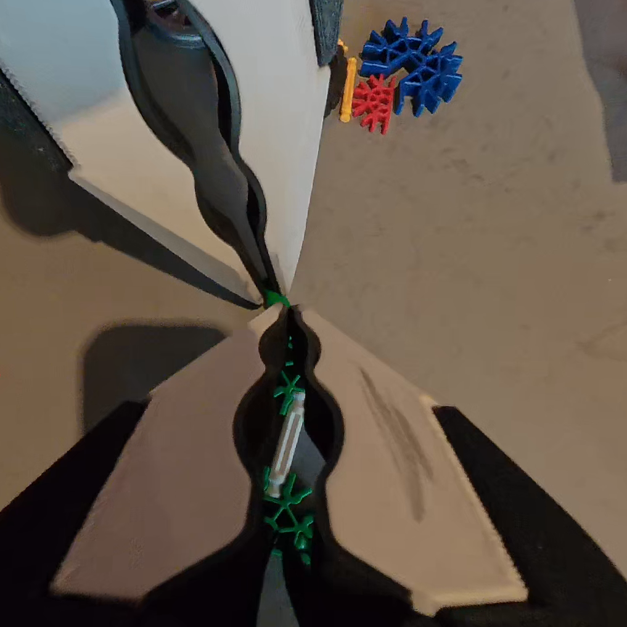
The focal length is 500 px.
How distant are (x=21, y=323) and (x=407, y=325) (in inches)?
4.95

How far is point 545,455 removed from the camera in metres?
0.162

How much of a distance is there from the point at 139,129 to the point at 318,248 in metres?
0.079

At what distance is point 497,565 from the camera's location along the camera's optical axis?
65 millimetres

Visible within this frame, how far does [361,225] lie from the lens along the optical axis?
0.591ft

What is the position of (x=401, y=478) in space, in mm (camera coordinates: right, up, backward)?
(14, -27, -79)

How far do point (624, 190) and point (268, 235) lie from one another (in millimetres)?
147

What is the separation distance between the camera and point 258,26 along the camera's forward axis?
0.344ft

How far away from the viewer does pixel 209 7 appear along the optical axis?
10.0cm

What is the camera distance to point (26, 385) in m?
0.149

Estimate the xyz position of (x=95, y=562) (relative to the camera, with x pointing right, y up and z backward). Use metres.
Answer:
(-0.029, -0.034, -0.063)

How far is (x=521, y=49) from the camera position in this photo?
21.2cm

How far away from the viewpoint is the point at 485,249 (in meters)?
0.183

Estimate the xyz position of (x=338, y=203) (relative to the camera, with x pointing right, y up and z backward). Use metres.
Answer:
(0.009, 0.038, -0.182)

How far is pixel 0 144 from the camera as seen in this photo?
173 millimetres

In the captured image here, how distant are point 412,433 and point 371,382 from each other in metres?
0.017
